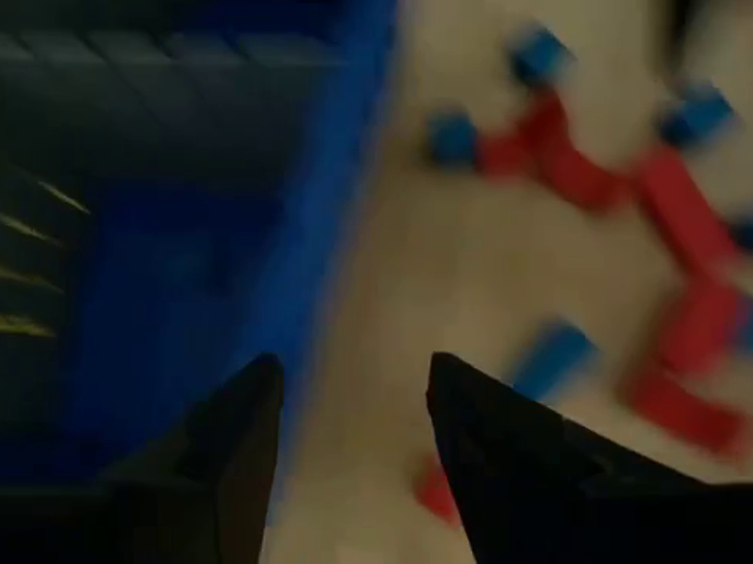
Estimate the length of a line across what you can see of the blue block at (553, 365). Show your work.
Real size ~ 2.9 cm
Opposite edges: (533, 345), (566, 378)
Apparent size = sqrt((566 - 533)**2 + (378 - 345)**2) = 47 px
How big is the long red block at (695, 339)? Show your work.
Real size ~ 6.5 cm
Opposite edges: (676, 375), (728, 283)
Apparent size = sqrt((728 - 676)**2 + (375 - 283)**2) = 106 px
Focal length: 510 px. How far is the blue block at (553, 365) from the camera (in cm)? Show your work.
Depth = focal length * real size / apparent size = 510 * 2.9 / 47 = 31.5 cm
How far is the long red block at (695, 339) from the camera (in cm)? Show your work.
Depth = focal length * real size / apparent size = 510 * 6.5 / 106 = 31.3 cm
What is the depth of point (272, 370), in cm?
9.4
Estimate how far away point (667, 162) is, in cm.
33.9
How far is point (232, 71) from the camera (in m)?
0.22
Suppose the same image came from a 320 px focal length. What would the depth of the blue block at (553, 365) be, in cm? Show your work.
Depth = focal length * real size / apparent size = 320 * 2.9 / 47 = 19.7 cm
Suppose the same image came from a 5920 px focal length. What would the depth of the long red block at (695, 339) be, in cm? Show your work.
Depth = focal length * real size / apparent size = 5920 * 6.5 / 106 = 363.0 cm
